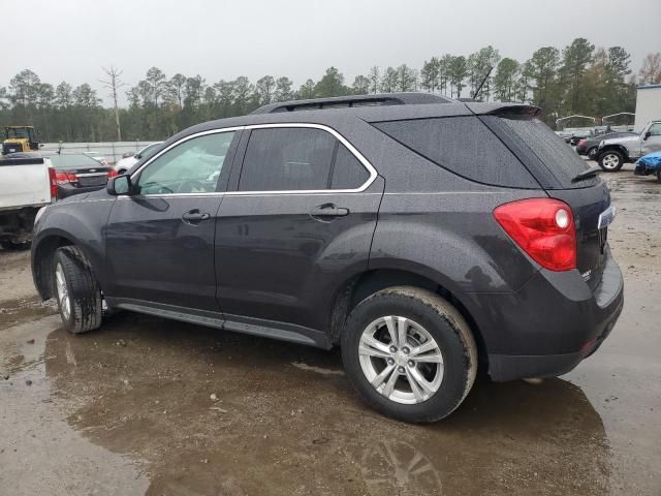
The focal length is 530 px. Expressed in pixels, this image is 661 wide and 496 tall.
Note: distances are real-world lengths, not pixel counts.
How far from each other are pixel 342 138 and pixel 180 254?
1.44 meters

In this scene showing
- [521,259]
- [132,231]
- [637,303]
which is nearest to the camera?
[521,259]

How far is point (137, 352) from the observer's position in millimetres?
4219

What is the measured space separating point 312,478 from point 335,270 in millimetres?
1119

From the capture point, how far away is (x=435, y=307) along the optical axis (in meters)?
2.79

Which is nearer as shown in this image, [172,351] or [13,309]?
[172,351]

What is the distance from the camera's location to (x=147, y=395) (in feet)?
11.4

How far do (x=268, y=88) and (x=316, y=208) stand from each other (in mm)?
80607

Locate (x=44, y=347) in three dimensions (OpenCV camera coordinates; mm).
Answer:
(-2362, 824, 4367)

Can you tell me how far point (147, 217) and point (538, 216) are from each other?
2.72 metres

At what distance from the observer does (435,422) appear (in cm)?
299

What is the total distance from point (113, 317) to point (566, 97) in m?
86.7

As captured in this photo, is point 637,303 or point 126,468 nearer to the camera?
point 126,468

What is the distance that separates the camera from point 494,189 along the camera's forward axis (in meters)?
2.69

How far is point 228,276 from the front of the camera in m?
3.53

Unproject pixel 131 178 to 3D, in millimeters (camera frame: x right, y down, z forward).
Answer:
(-1552, -544, 4121)

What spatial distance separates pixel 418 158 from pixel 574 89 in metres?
87.8

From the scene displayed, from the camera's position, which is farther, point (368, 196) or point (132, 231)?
point (132, 231)

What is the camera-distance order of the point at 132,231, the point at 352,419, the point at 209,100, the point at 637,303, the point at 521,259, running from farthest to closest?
1. the point at 209,100
2. the point at 637,303
3. the point at 132,231
4. the point at 352,419
5. the point at 521,259

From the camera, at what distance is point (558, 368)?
106 inches

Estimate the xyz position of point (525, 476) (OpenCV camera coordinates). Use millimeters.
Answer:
(938, 1103, 2545)

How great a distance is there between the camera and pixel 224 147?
3.72 m

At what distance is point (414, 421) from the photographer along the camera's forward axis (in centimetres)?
297
